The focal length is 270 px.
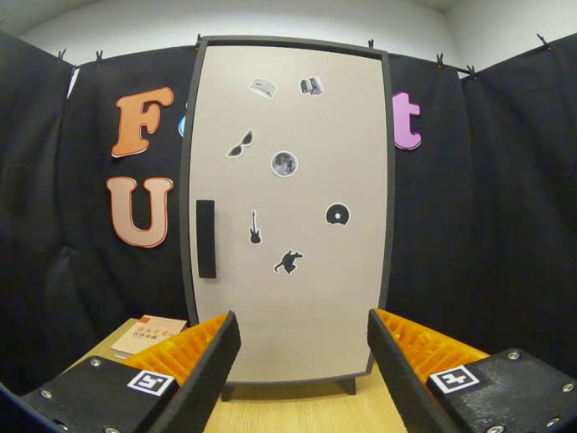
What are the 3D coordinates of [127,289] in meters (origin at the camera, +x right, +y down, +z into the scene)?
(-0.698, 0.373, 1.011)

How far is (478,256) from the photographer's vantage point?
0.99 m

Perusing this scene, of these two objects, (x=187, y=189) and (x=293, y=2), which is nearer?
(x=187, y=189)

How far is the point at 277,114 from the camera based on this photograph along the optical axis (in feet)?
1.44

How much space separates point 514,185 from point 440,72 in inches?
26.92

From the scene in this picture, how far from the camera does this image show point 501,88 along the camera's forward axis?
2.484 ft

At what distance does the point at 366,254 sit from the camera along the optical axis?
48.1 cm

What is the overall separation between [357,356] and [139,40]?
163.2 centimetres

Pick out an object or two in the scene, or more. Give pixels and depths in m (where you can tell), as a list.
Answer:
- reddish cover band (148, 334)
- round moon-like disc (283, 163): 0.449 m
- dark round disc (337, 215): 0.468 m
- small guitar (253, 229): 0.458 m
- narrow black vertical handle (205, 237): 0.427 m

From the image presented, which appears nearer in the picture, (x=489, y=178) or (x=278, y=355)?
(x=278, y=355)

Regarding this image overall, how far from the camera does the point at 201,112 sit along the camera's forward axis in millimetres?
425

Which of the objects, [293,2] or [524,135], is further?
[293,2]

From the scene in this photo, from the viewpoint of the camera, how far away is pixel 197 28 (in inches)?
37.51

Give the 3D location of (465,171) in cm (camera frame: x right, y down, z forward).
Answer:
(77.6, -21.6, 101.1)

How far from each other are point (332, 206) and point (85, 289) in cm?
120.9

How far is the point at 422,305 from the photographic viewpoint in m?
1.09

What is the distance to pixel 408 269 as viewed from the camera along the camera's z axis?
1086 millimetres

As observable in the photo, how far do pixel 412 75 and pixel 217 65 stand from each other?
1.00 meters
